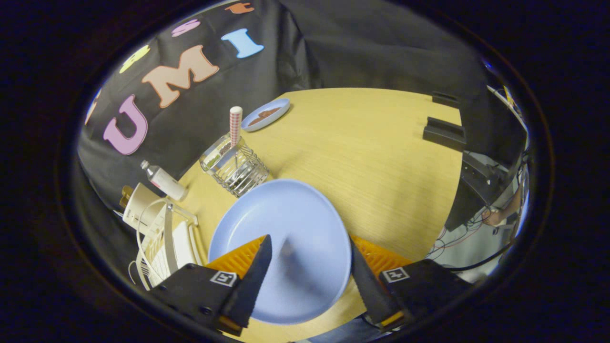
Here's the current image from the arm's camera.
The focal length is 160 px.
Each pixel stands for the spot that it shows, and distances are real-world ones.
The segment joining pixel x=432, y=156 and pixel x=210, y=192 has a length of 18 in.
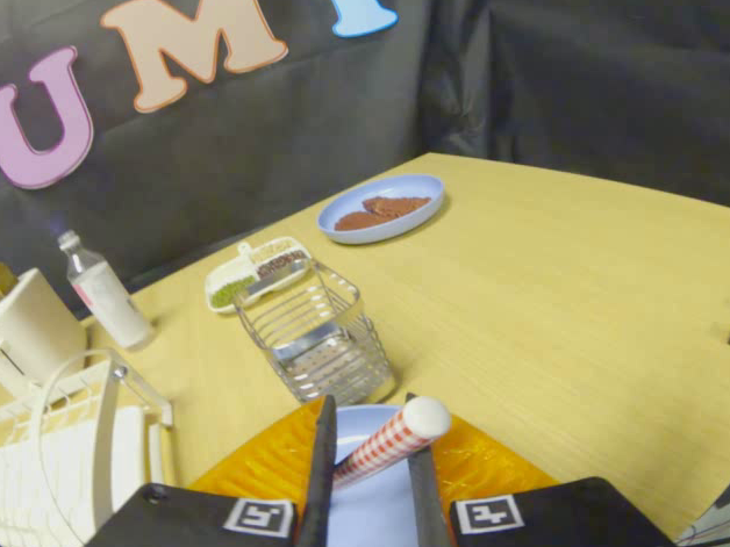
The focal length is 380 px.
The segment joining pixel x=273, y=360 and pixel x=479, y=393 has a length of 6 in.
